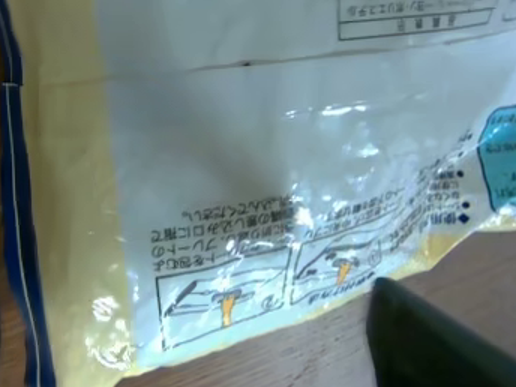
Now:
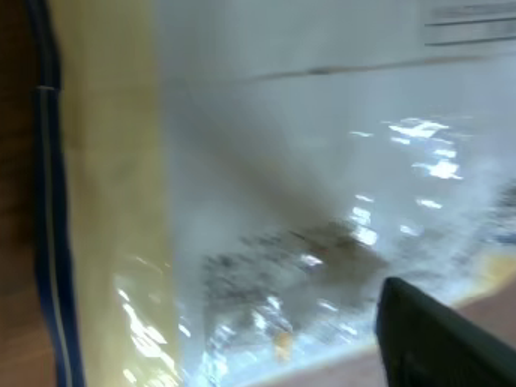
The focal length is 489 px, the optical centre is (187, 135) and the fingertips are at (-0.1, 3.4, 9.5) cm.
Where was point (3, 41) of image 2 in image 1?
out of view
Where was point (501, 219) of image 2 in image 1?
[434, 200]
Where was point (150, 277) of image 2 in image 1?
[104, 250]
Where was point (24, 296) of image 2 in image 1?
out of view
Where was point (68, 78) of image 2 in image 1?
[27, 74]
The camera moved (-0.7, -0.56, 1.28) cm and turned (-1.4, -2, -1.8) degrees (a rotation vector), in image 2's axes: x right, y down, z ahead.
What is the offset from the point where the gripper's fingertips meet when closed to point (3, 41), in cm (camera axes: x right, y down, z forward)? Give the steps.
Match in image 1: out of view, so can't triangulate
Depth ≈ 9.5 cm
Right of the camera = (x − centre x) × depth ÷ focal length = (3 − 187) × 9.5 ÷ 489 = -3.6 cm
Down from the camera = (y − centre y) × depth ÷ focal length = (41 − 135) × 9.5 ÷ 489 = -1.8 cm
From the fingertips = (right, down, depth) − fingertips = (-3.6, -1.8, 9.5) − (-0.1, 3.4, 9.5) = (-3.5, -5.2, 0.0) cm
Between the fingers? no
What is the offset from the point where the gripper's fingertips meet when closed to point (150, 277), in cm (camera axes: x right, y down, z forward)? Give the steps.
Match in image 1: (104, 250)
Lens distortion: small
Corrected for the turn = (104, 250) rotated by (1.4, 2, 1.8) degrees = (119, 235)
Shift in y = 235 − 277 = -42 px
Pixels from centre = 235 − 135 = 100 px
Depth = (focal length × move down − pixels from centre × move ahead) ÷ shift = (489 × (-0.56) − 100 × 1.28) ÷ (-42) = (-273.84 − 128) ÷ (-42) = -401.84 ÷ (-42) = 9.6 cm
Right of the camera = (x − centre x) × depth ÷ focal length = (150 − 187) × 9.6 ÷ 489 = -0.7 cm
Down from the camera = (y − centre y) × depth ÷ focal length = (277 − 135) × 9.6 ÷ 489 = 2.8 cm
From the fingertips = (right, down, depth) − fingertips = (-0.7, 2.8, 9.6) − (-0.1, 3.4, 9.5) = (-0.6, -0.6, 0.1) cm
Between the fingers? yes
